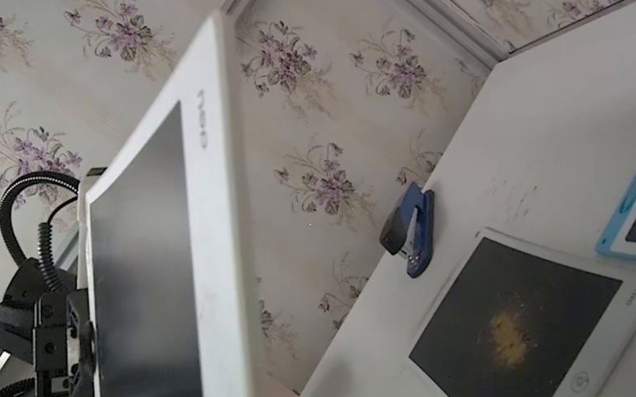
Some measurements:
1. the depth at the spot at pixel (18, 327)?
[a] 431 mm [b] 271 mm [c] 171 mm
a
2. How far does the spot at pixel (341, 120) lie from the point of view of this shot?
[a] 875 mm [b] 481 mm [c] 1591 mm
a
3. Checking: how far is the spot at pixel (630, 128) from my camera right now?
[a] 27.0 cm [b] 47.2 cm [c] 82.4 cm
b
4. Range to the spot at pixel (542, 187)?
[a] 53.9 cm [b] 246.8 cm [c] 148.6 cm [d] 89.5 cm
a
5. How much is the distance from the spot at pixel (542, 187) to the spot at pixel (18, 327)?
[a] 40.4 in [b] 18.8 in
b
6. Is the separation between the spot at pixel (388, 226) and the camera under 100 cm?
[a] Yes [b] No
a
